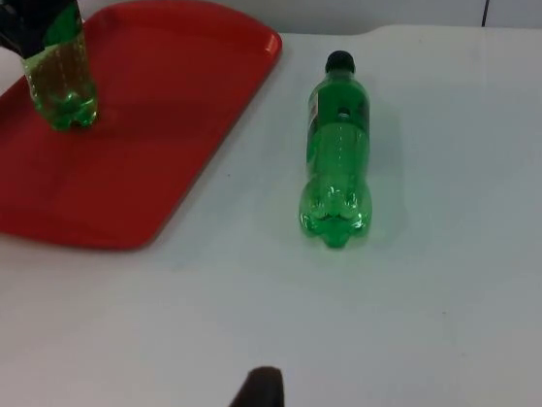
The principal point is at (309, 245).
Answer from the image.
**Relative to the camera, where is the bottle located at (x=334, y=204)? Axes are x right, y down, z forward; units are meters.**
0.021, -0.033, 0.475

